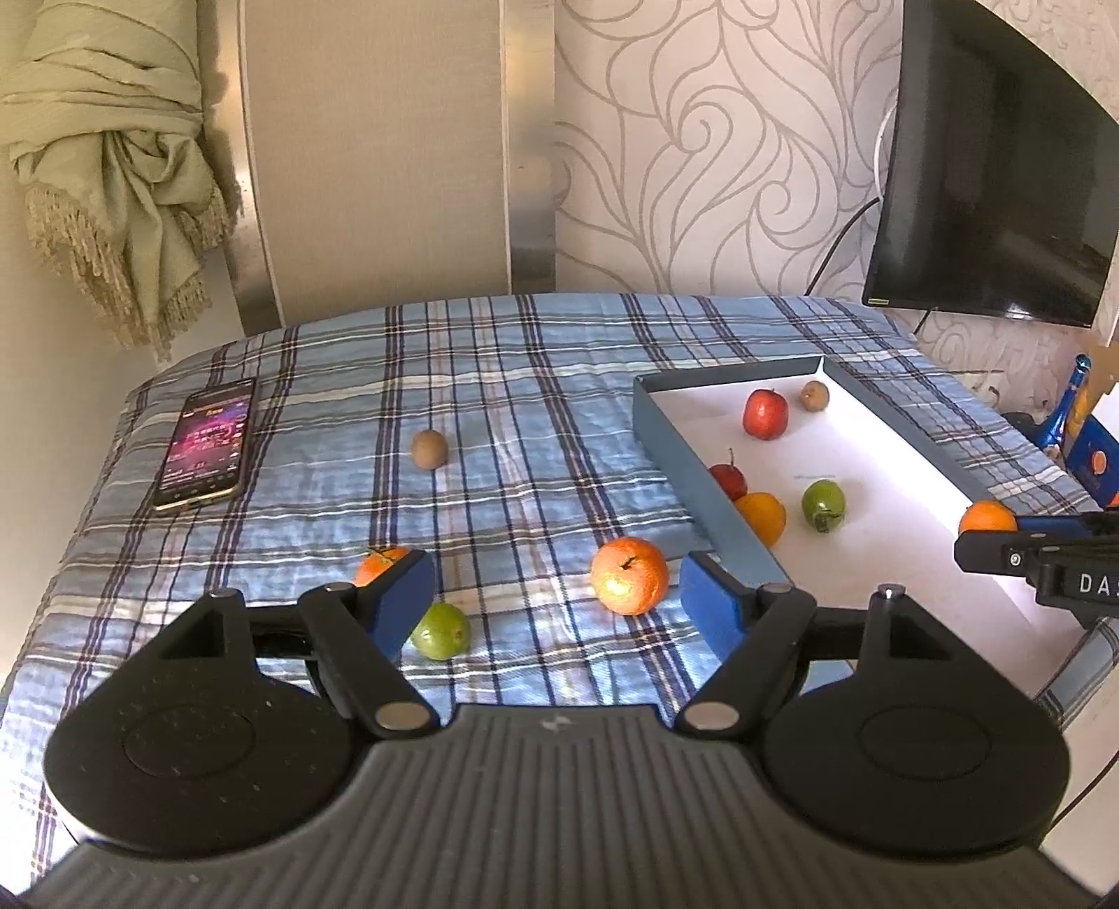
In the real world, how wide is the tangerine at (628, 575) in inches? Leave out the unit.
1.5
which one closer to camera, the green fruit at (439, 631) or the phone at (207, 441)?
green fruit
camera to the kiwi at (429, 448) distance pls
In inches, please. Leave out the unit.
12.8
